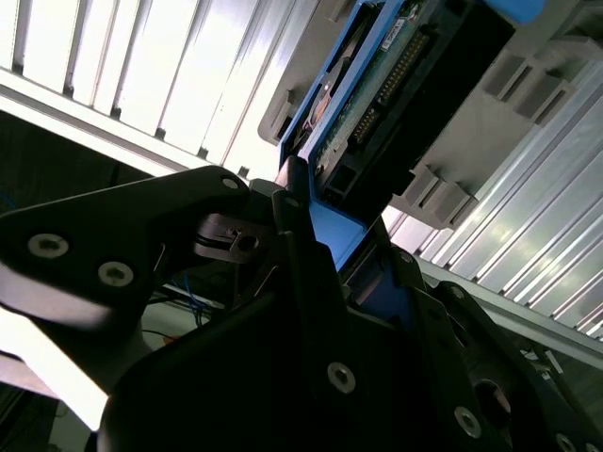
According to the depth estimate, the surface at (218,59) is 29.9cm from the camera.
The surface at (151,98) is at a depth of 31.4cm.
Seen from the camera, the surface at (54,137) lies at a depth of 117.1cm.
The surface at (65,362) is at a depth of 6.3cm.
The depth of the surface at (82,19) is 28.4cm.
